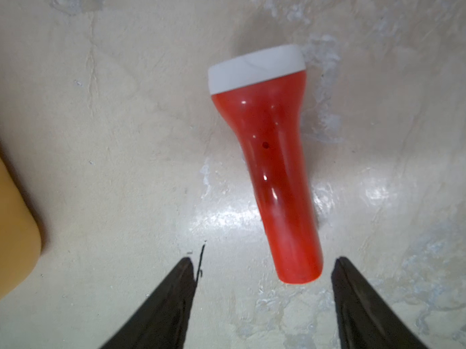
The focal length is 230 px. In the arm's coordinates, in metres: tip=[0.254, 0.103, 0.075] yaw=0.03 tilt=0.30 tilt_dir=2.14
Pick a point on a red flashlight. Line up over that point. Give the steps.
Red flashlight: pixel (258, 83)
Where the gripper would land: (274, 232)
Error right in the image ≈ -0.006 m
Error up in the image ≈ 0.074 m
Image right, in the arm's axes = (cos(yaw), sin(yaw)) = (cos(0.03), sin(0.03)) = (1.000, 0.030)
Image up, in the arm's axes = (-sin(yaw), cos(yaw)) = (-0.030, 1.000)
Move = error right · image right + error up · image up = -0.006 · (1.000, 0.030) + 0.074 · (-0.030, 1.000) = (-0.008, 0.074) m
New position = tip + move = (0.254, 0.103) + (-0.008, 0.074) = (0.246, 0.177) m
Distance to move = √((-0.008)² + 0.074²) = 0.074 m
Lined up to begin with (within 0.02 m)? 0.074 ≥ 0.02, so no
